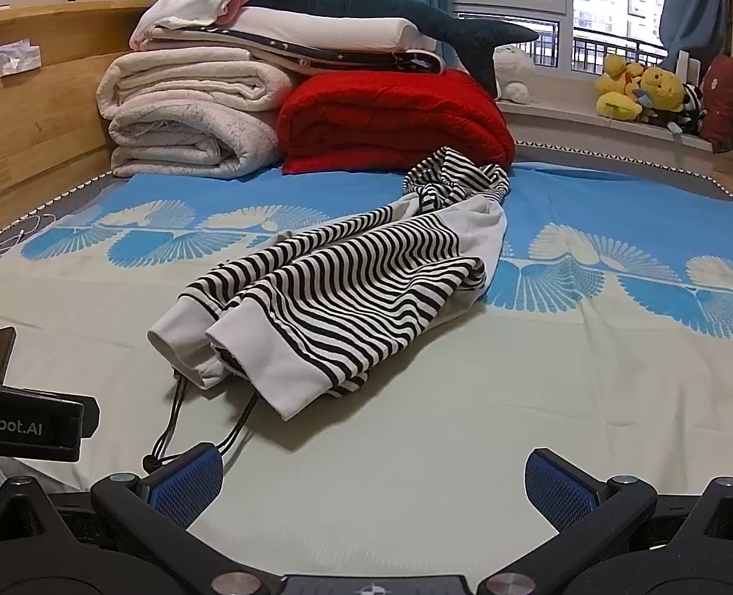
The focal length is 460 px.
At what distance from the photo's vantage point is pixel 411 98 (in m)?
1.029

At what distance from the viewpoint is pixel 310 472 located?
0.362 meters

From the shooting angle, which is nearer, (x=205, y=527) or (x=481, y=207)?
(x=205, y=527)

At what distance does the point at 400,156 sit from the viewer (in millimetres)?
1131

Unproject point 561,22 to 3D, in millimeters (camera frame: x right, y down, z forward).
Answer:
(941, -1387, 1855)

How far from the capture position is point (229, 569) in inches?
2.22

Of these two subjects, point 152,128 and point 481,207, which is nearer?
point 481,207

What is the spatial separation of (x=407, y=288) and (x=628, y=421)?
0.941 ft

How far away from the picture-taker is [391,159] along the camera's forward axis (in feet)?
3.731

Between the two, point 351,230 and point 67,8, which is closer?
point 351,230

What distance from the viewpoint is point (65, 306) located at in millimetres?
619

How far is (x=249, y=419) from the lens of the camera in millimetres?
420

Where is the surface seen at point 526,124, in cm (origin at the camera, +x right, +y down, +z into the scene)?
(53.5, -59.6, 143.2)

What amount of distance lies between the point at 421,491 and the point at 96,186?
1326 mm

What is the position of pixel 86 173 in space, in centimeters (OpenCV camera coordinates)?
(-89.0, -41.5, 125.4)

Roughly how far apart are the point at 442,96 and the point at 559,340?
745 millimetres

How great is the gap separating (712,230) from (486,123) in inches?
23.71

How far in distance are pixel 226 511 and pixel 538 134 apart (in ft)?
4.895

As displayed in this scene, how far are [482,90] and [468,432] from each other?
1.048m

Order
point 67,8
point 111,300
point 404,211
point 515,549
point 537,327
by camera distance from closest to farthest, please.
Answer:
1. point 515,549
2. point 537,327
3. point 111,300
4. point 404,211
5. point 67,8

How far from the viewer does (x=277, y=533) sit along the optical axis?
31.0 centimetres

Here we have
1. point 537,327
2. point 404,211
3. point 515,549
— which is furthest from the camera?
point 404,211

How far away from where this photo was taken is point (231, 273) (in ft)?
1.685
